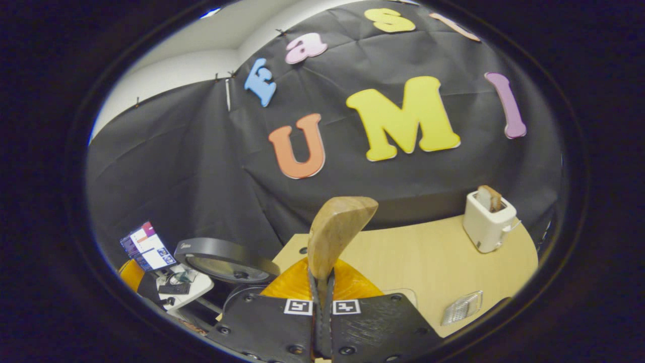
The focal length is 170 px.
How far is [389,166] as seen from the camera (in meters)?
0.57

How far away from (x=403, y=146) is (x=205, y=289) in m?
1.15

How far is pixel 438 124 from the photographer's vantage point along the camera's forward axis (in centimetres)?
39.2

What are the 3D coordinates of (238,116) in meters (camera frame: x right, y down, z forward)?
(-0.529, -0.599, 0.868)

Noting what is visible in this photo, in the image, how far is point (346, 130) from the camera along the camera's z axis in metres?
0.60

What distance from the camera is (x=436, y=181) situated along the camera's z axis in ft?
1.61

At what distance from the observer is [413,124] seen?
444 millimetres

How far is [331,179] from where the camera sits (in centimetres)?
73.4

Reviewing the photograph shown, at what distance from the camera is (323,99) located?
589 millimetres

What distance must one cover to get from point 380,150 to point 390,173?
0.11m

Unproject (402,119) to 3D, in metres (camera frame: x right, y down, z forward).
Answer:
(0.284, -0.300, 0.460)

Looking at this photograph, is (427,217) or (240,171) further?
(240,171)

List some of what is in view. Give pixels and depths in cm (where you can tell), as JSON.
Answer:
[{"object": "pale wooden table", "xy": [428, 262], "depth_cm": 41.9}, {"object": "white chopstick holder", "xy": [488, 223]}, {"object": "light wooden spoon", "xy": [335, 235]}]

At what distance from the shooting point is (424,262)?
42.7 centimetres

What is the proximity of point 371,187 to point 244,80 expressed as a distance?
110.8 centimetres

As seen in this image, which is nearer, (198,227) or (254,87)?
(254,87)

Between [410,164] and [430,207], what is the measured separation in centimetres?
22.0

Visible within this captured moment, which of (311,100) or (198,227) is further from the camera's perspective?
(198,227)
